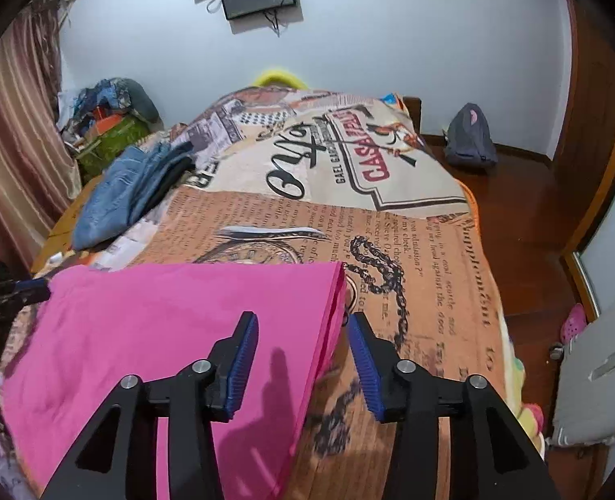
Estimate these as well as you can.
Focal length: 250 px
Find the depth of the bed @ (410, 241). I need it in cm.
Roughly 26.3 centimeters.
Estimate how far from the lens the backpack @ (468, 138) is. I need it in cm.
It's roughly 107.3 centimeters from the lens.
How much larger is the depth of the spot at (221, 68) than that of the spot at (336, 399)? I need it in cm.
101.0 centimeters, approximately.
